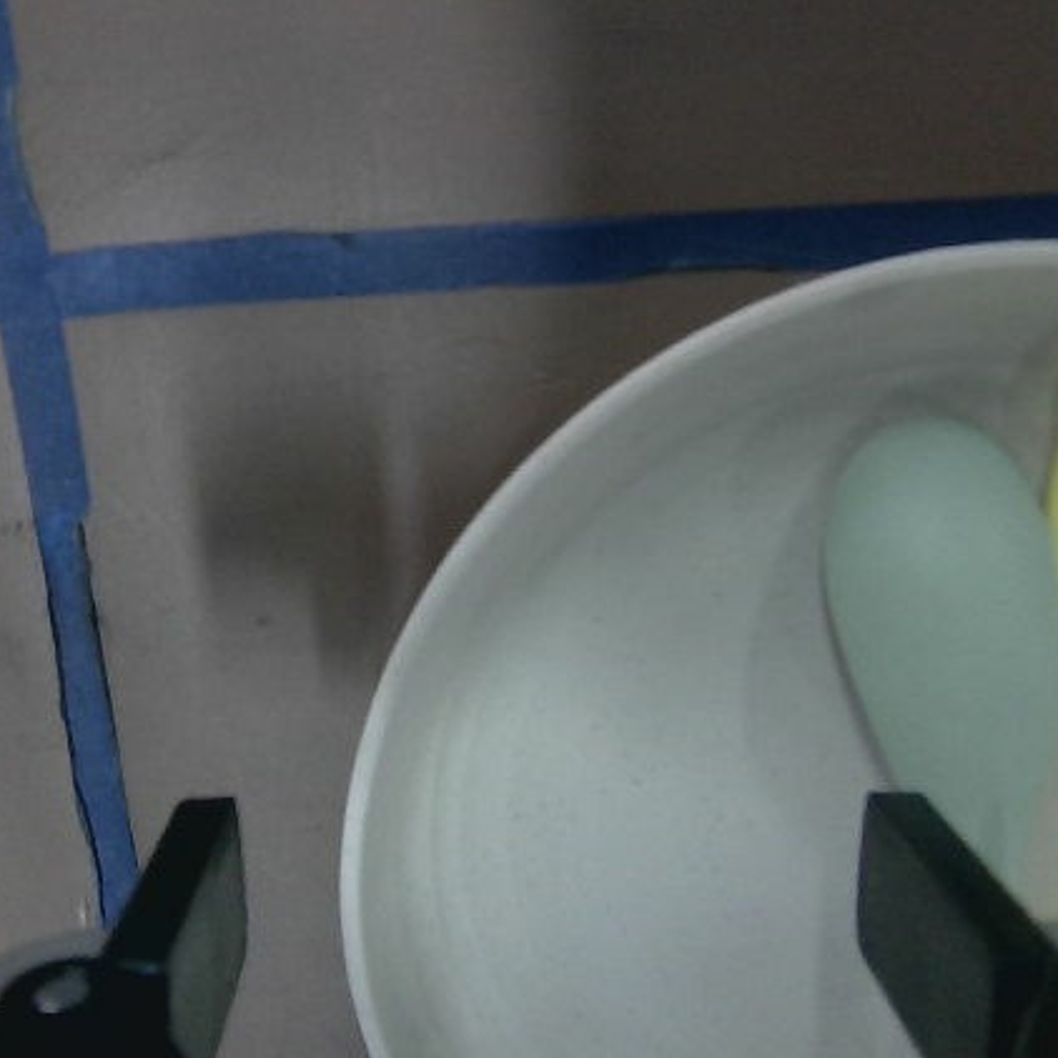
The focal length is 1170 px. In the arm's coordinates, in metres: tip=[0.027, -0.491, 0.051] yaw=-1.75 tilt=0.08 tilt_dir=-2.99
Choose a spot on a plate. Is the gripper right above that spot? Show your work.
Plate: pixel (615, 758)
Spot straight below the gripper: (531, 702)
Error right in the picture ≈ 0.014 m
Error up in the picture ≈ -0.012 m
Picture right, in the arm's axes = (cos(yaw), sin(yaw)) = (cos(-1.75), sin(-1.75)) = (-0.178, -0.984)
Picture up, in the arm's axes = (-sin(yaw), cos(yaw)) = (0.984, -0.178)
Move = error right × picture right + error up × picture up = 0.014 × (-0.178, -0.984) + (-0.012) × (0.984, -0.178) = (-0.014, -0.012) m
Target = tip + move = (0.027, -0.491) + (-0.014, -0.012) = (0.013, -0.503) m
Length of the move = √((-0.014)² + (-0.012)²) = 0.018 m
Lined up (within 0.02 m)? 0.018 < 0.02, so yes
